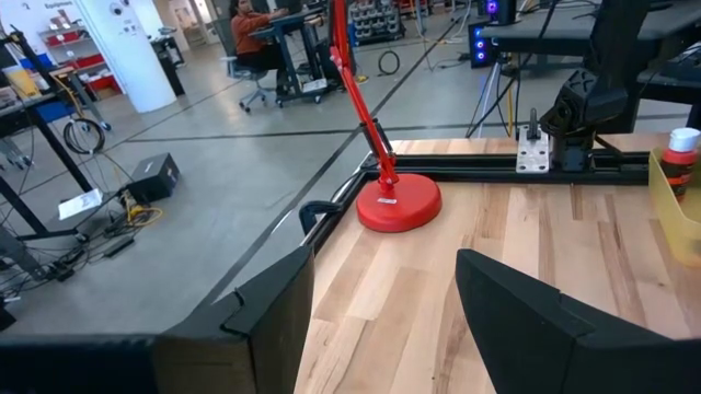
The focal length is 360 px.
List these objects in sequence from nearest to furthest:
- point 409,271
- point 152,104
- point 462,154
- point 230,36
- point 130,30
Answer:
point 409,271
point 462,154
point 230,36
point 130,30
point 152,104

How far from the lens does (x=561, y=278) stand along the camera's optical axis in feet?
1.40

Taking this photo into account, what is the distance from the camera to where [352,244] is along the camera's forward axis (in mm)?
569

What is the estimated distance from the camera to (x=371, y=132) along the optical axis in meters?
0.59

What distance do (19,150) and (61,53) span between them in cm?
239.8

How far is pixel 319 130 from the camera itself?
3.38 m

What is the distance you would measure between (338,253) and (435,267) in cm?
15.2

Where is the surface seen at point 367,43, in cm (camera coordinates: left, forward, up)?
(-22.8, 583.4, 259.4)

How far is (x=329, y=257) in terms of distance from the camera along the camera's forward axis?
553 millimetres

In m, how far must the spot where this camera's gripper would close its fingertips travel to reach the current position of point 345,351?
0.34

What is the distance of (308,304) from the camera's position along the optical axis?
0.321ft

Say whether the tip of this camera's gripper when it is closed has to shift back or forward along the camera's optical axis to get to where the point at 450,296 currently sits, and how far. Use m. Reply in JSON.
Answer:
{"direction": "forward", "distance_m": 0.332}

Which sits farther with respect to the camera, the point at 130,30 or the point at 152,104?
the point at 152,104

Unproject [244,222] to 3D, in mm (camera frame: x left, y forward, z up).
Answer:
(713, 2324, -147)

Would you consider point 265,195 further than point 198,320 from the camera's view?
Yes

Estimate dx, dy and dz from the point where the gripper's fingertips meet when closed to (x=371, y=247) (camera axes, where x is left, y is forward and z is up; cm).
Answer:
(-1.8, 44.1, -5.5)

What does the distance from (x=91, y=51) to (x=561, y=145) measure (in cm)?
729.8

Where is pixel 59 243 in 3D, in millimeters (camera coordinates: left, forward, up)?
(2158, 2576, -317)

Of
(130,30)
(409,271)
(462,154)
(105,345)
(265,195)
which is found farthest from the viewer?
(130,30)

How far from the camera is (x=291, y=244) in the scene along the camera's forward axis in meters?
2.02

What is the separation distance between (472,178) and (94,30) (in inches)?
235.17

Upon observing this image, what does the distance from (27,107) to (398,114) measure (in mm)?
2755

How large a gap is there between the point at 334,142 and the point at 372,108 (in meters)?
0.71

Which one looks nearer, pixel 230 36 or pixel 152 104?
pixel 230 36

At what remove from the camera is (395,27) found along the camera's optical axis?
560.9 centimetres

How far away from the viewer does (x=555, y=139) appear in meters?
0.56

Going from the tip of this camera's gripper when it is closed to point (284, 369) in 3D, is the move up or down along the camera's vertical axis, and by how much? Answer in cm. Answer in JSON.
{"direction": "down", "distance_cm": 1.8}
